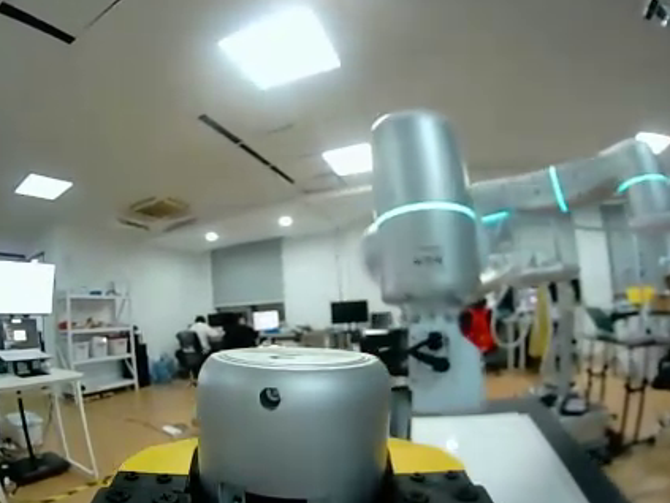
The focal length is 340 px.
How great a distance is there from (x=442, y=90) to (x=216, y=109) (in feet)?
5.862

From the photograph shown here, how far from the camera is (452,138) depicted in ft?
1.036

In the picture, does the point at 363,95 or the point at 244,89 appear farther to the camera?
the point at 363,95

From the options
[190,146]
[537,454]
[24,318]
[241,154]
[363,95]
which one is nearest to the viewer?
[537,454]

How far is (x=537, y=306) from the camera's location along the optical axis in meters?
3.904

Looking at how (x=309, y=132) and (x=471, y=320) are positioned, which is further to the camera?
(x=471, y=320)

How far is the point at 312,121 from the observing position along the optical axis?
2.759 m

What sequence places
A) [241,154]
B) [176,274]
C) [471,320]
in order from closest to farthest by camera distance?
[241,154]
[471,320]
[176,274]

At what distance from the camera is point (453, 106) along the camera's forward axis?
8.545ft

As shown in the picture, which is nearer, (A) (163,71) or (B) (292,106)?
(A) (163,71)

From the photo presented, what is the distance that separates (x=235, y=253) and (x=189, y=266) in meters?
0.892

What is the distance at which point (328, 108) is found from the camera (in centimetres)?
259.3

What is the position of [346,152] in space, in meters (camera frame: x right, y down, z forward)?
(0.128, -1.019, 3.351)

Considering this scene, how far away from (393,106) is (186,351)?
450.2 centimetres

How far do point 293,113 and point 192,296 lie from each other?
4.121 meters

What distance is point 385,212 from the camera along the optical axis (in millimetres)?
300

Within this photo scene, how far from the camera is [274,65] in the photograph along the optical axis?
189.4 centimetres

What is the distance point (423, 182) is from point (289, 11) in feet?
5.836

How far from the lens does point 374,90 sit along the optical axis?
2.405m

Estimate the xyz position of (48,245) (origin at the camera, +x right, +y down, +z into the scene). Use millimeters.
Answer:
(-4143, -253, 3603)

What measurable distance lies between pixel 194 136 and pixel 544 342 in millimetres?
4598

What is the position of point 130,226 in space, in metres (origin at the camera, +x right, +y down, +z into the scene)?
(-3.072, -0.465, 4.436)

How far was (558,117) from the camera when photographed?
2545 millimetres
